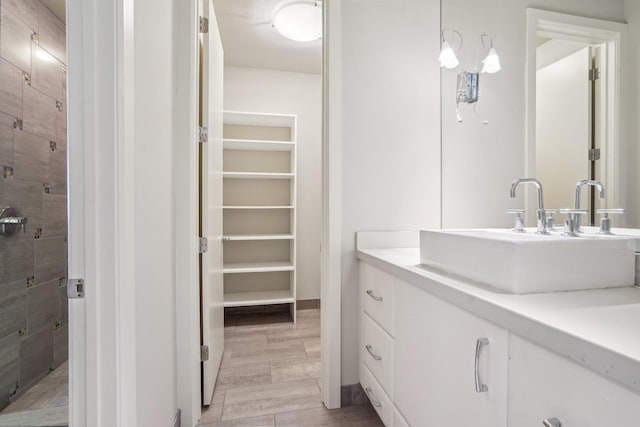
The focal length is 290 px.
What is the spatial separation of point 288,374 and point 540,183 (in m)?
1.72

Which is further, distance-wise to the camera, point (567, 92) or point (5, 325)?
point (5, 325)

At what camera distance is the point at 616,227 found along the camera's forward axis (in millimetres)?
781

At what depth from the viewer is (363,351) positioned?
4.91 ft

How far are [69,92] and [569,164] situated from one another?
1.39 meters

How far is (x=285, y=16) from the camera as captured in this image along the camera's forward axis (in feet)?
6.79

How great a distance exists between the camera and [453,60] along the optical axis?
1.52 meters

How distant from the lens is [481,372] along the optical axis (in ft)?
2.25

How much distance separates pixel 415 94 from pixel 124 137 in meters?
1.42

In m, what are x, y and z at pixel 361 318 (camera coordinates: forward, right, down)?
(1.53, 0.22, 0.56)

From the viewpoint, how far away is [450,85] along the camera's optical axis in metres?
1.54

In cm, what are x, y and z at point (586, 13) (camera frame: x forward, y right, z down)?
(82, 75, -56)

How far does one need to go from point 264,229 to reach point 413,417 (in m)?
2.27

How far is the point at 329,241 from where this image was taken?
5.03 feet

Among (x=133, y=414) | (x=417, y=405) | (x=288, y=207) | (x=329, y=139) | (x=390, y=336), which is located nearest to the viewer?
(x=133, y=414)

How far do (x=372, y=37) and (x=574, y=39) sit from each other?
3.16 ft

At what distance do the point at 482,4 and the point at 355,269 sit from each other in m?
1.36

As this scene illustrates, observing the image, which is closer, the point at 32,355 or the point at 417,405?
the point at 417,405

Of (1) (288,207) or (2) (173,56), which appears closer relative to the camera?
(2) (173,56)

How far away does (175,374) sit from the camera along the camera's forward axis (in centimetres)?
136

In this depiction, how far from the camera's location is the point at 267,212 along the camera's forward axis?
303 cm

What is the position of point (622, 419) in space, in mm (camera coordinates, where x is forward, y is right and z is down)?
(412, 431, 293)

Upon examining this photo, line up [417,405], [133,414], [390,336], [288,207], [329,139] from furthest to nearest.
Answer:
[288,207] > [329,139] > [390,336] > [417,405] > [133,414]
